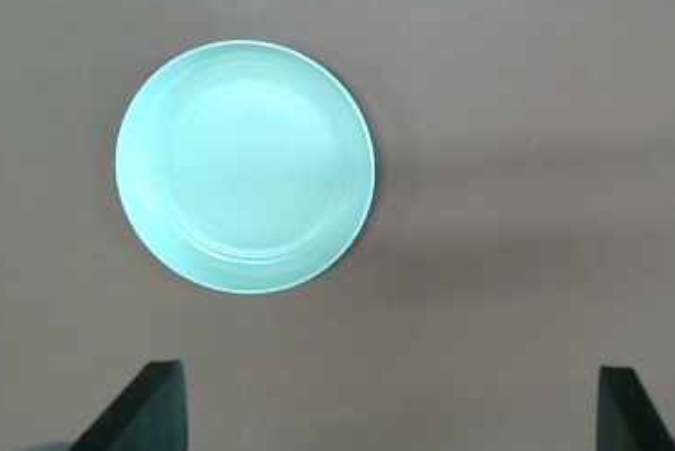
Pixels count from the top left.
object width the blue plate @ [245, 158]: 20 centimetres.
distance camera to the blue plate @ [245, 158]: 56 centimetres.
